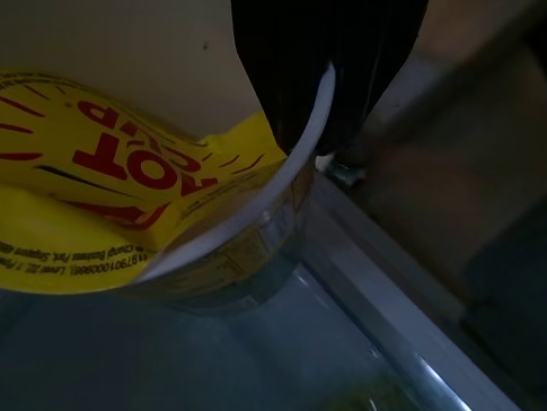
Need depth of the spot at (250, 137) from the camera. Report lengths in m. 0.137
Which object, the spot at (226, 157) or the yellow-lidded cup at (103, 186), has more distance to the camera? spot at (226, 157)
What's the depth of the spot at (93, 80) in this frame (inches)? 5.0
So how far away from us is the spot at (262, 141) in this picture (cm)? 13.3
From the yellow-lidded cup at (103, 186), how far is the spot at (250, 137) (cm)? 4.9
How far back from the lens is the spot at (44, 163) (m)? 0.095
